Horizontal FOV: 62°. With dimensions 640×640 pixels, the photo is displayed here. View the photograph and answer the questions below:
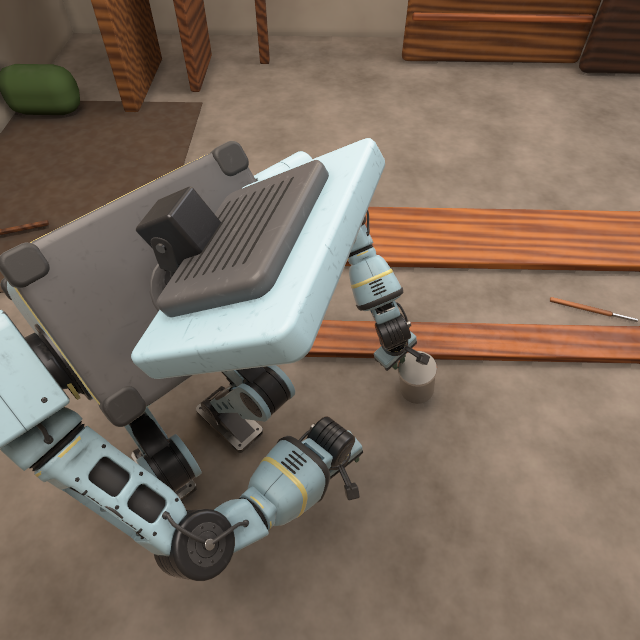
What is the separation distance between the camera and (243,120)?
250.1 centimetres

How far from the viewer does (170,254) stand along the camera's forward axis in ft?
1.984

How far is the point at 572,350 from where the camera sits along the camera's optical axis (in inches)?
64.46

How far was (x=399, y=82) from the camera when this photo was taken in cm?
272.8

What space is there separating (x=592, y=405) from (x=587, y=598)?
0.538 metres

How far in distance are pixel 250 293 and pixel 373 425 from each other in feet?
3.574

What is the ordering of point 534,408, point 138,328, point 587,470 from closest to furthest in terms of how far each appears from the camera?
point 138,328 < point 587,470 < point 534,408

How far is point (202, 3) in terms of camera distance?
266.5cm

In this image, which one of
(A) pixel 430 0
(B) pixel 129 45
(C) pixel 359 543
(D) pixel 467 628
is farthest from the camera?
(A) pixel 430 0

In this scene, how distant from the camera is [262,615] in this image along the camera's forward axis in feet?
3.968

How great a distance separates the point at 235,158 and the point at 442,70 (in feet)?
8.103

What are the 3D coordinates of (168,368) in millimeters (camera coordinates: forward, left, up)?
(540, 154, -49)

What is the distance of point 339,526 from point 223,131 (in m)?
1.843

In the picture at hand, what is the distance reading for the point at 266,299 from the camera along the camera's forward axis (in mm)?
487

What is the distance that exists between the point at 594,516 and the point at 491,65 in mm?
2398

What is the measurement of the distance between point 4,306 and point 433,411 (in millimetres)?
1444

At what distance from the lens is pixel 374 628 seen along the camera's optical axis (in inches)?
47.00

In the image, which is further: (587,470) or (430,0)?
(430,0)

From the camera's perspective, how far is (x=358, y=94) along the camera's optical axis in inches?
104.41

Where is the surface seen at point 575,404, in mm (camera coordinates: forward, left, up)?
(1553, -748, -247)

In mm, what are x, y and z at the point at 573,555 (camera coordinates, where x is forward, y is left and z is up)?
(1292, -617, -573)

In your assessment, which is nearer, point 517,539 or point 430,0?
point 517,539

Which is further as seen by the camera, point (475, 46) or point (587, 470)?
point (475, 46)
